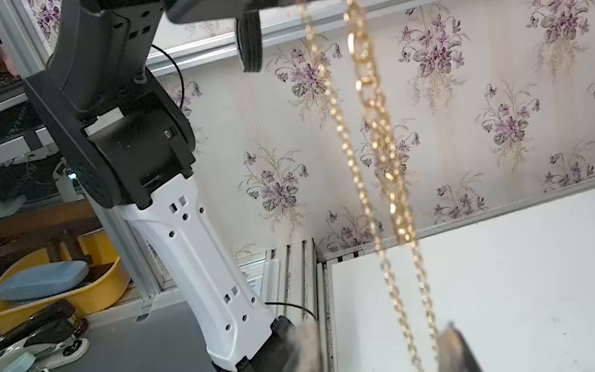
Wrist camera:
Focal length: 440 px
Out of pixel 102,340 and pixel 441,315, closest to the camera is pixel 441,315.
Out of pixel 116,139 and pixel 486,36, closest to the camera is pixel 116,139.
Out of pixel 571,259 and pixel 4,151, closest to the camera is pixel 571,259.
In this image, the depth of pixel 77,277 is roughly 902 millimeters.
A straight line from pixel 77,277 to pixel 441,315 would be 641 millimeters long.
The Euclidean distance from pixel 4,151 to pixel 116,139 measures 513 millimeters.
